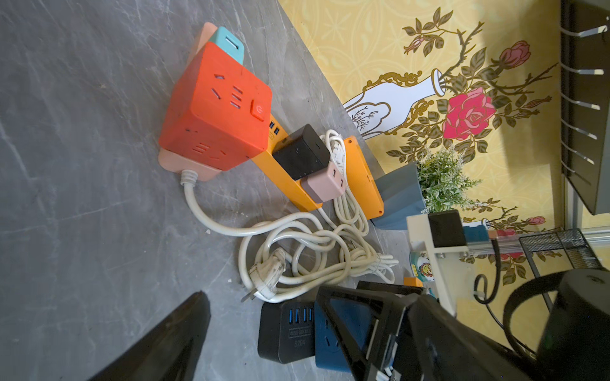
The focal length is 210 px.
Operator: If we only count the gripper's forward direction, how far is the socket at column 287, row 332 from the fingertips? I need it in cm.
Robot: The socket at column 287, row 332 is 6.0 centimeters ahead.
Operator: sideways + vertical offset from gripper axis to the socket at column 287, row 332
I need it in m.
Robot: Move 0.019 meters left and 0.124 meters down.
